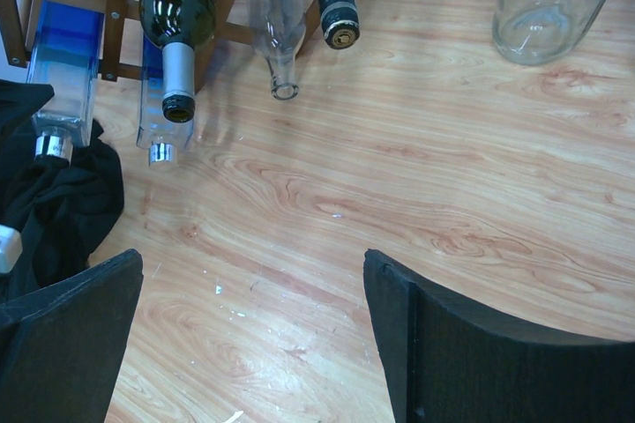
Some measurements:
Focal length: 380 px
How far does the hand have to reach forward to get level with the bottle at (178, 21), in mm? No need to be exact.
271 mm
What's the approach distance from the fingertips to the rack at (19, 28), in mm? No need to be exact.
328 mm
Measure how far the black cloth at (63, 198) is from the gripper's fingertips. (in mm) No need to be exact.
447 mm
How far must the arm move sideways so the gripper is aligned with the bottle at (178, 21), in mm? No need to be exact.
left: 76 mm
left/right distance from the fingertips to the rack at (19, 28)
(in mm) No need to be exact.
left: 262 mm
